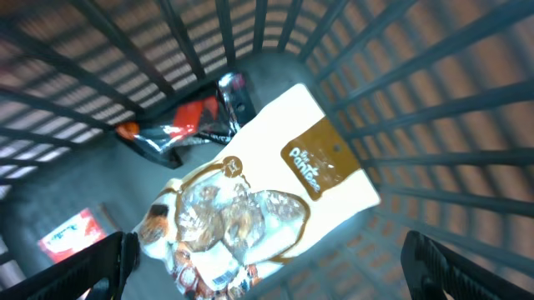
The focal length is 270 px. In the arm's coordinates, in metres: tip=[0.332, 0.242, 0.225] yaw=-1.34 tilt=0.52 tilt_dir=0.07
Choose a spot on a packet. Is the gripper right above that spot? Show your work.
Packet: at (254, 207)
Going straight down, the gripper lands at: (250, 193)
Error right in the image ≈ 0.006 m
Error up in the image ≈ -0.015 m
Image right, in the arm's axes = (cos(yaw), sin(yaw)) = (cos(-1.34), sin(-1.34)) = (0.229, -0.973)
Image up, in the arm's axes = (-sin(yaw), cos(yaw)) = (0.973, 0.229)
Move = error right × image right + error up × image up = 0.006 × (0.229, -0.973) + (-0.015) × (0.973, 0.229) = (-0.013, -0.009) m
New position = tip + move = (0.332, 0.242) + (-0.013, -0.009) = (0.319, 0.233) m
Distance to move = √((-0.013)² + (-0.009)²) = 0.016 m
Lined up (within 0.02 m)? 0.016 < 0.02, so yes
